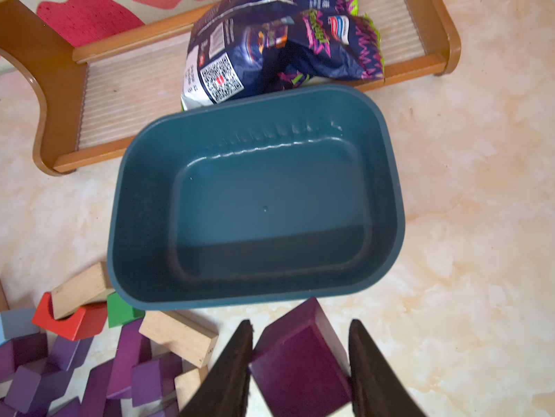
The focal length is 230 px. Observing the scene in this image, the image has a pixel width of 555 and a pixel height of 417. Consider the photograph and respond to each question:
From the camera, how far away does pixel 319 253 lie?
23.1cm

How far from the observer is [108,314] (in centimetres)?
27.6

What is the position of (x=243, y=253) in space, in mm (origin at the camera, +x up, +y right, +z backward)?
(-43, -34, -250)

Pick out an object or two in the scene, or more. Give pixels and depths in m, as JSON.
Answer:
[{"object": "shallow teal plastic storage bin", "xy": [394, 202], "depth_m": 0.164}]

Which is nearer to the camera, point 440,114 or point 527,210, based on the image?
point 527,210

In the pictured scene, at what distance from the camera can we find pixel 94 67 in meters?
0.384

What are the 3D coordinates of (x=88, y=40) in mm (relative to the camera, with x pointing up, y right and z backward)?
(274, -326, -429)

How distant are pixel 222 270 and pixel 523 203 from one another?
299 millimetres

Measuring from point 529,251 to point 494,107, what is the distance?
0.140 meters

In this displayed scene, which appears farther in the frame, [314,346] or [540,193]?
[540,193]

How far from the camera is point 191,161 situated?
285mm

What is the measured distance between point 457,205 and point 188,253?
0.281 meters

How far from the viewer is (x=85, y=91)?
1.225 feet

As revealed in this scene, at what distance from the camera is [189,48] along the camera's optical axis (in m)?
0.261

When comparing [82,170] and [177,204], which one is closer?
[177,204]

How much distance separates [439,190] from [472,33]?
0.190 metres

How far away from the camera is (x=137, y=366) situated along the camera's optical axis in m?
0.223

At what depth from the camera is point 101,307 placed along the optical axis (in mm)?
269
